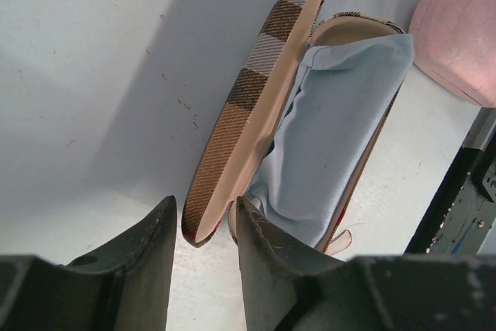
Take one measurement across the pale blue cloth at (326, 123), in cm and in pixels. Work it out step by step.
Real size ≈ 5.1 cm
Edges: (287, 103), (367, 144)
Size in pixels = sqrt((367 - 287)^2 + (144 - 103)^2) = 90 px
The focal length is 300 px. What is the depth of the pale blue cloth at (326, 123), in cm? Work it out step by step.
Depth = focal length * real size / size in pixels = 300 * 5.1 / 90 = 17.0 cm
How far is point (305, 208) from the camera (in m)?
0.169
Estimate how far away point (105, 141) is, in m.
0.147
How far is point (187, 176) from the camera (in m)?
0.172
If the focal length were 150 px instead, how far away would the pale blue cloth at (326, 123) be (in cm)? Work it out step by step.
Depth = focal length * real size / size in pixels = 150 * 5.1 / 90 = 8.5 cm
